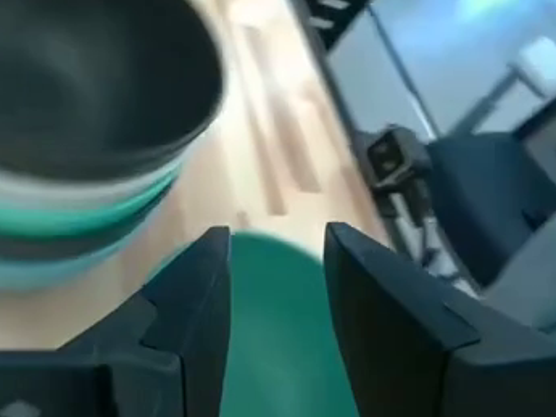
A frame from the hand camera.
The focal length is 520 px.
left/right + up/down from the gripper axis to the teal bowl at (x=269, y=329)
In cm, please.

right 1.4 cm and down 14.8 cm

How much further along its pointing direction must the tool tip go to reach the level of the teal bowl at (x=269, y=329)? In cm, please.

16.1 cm

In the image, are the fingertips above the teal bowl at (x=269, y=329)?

yes

